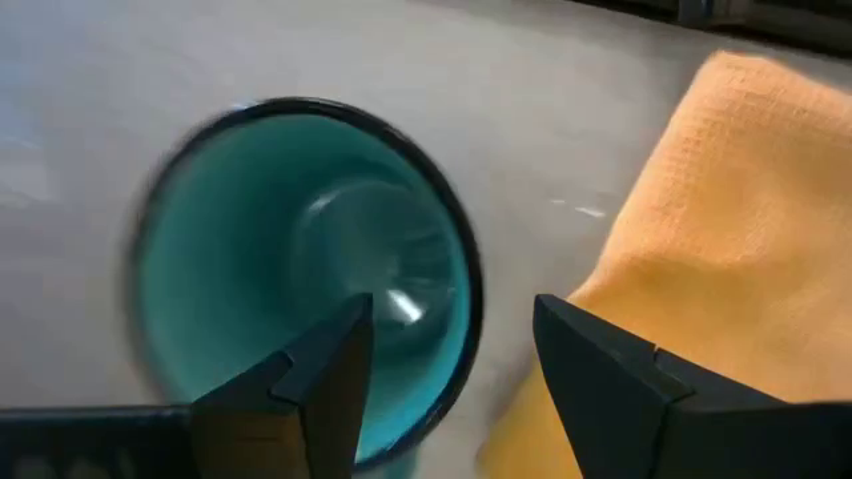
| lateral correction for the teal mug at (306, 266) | left |
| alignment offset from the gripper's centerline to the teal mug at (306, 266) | left 2.6 inches, down 1.1 inches |
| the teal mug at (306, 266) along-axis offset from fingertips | 3.7 inches |
